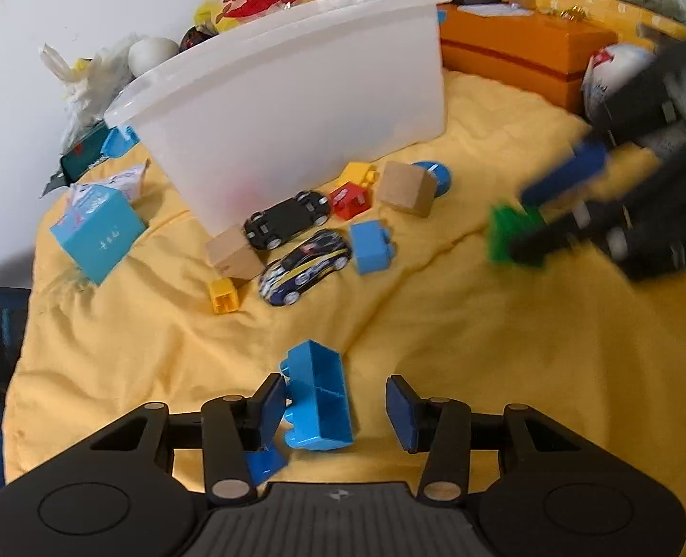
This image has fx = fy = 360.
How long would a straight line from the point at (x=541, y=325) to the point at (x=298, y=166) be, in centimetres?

20.2 centimetres.

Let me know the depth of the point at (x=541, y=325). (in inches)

6.3 inches.

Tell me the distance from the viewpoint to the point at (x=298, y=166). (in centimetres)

26.5 centimetres.

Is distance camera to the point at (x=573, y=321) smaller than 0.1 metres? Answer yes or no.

No.

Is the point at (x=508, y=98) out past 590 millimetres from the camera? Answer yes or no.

No.

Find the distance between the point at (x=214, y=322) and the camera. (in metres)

0.213 metres.

